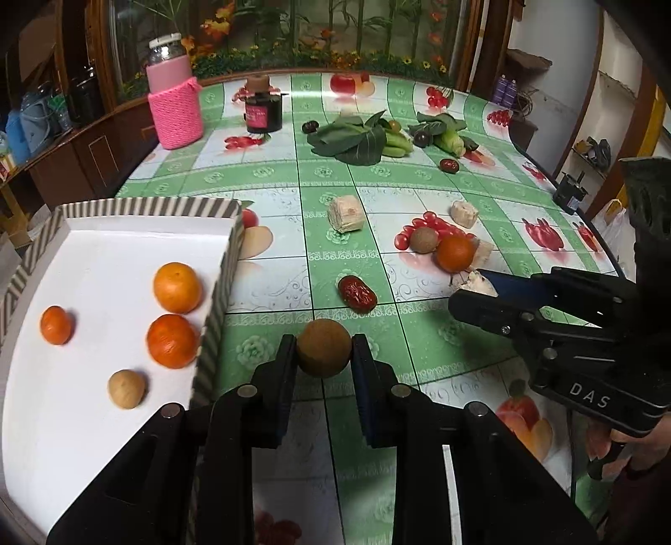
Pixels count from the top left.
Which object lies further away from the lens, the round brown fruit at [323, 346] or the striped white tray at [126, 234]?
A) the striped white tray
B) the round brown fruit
A
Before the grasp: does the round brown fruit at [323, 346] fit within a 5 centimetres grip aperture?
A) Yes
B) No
A
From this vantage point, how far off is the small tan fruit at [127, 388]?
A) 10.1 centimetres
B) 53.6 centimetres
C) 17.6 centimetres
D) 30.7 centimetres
A
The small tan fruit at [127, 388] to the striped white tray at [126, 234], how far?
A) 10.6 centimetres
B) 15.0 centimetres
B
